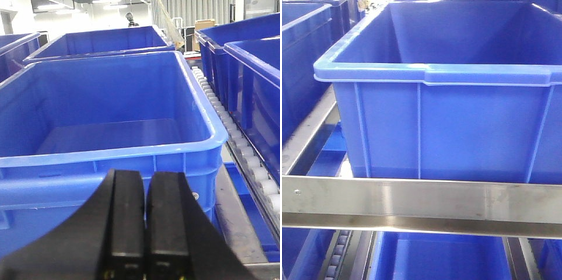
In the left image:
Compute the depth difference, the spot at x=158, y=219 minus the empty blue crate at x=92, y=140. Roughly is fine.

-531 millimeters

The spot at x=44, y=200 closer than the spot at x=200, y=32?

yes

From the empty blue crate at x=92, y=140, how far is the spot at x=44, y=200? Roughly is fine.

362 millimeters

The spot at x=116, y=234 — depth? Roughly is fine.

82 millimeters

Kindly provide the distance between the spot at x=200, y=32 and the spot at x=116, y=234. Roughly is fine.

937 millimeters

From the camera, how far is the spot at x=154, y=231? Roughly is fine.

82 millimeters

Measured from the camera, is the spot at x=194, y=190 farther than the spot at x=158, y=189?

yes

